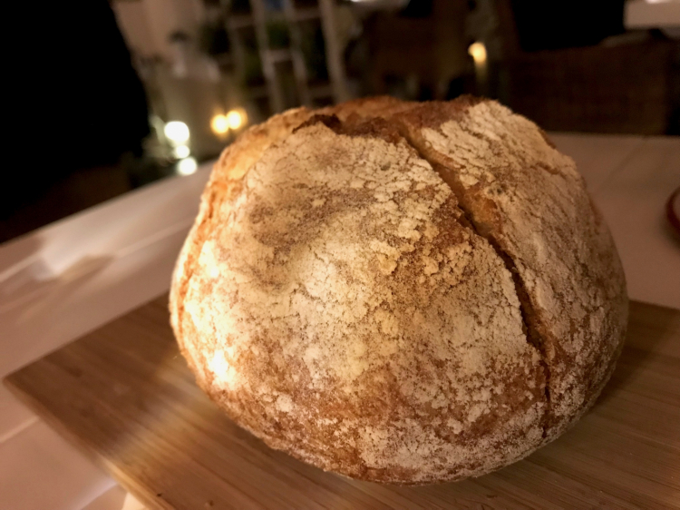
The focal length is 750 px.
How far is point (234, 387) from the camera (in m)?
0.36
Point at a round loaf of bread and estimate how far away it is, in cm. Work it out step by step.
Location: (399, 289)
Edge pixels: (178, 268), (624, 308)
Apparent span = √((624 − 178)² + (308 − 268)²) = 448 px
True span ≈ 20.0 cm
Depth = focal length × true span / apparent span = 750 × 20.0 / 448 = 33.5 cm
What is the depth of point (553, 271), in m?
0.33
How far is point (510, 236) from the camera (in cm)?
32.9
